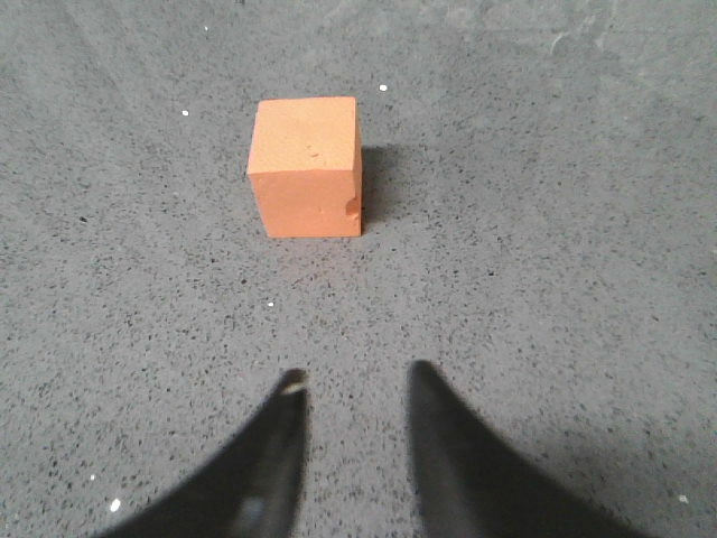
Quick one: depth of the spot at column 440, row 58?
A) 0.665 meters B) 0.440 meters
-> B
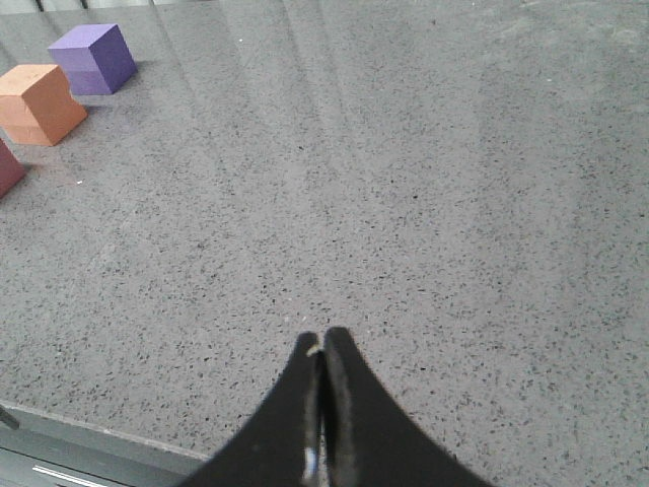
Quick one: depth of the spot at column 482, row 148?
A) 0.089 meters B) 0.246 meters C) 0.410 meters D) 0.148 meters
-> C
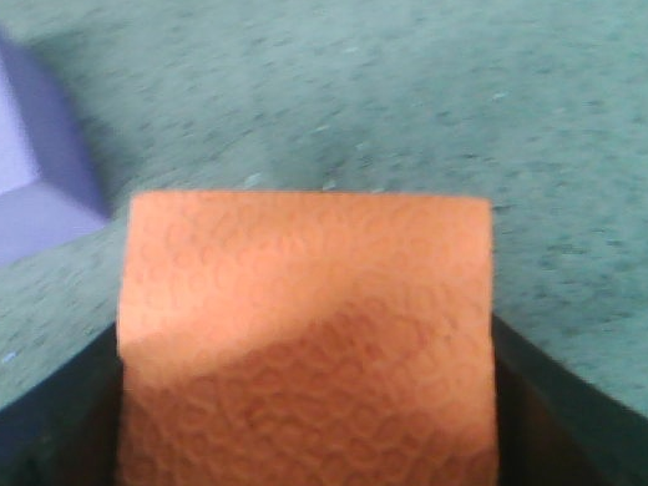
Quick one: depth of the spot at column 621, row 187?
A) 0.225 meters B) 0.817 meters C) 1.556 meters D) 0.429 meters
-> A
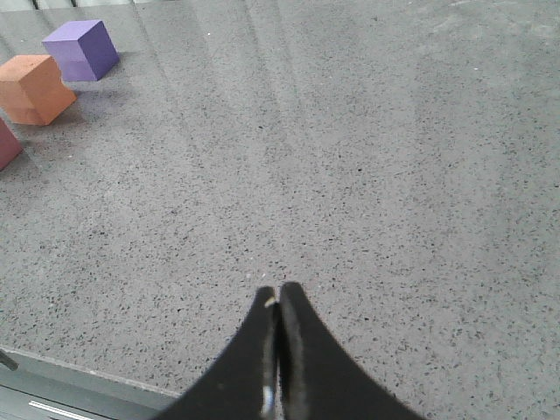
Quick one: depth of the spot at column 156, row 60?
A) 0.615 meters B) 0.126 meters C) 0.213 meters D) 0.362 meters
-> A
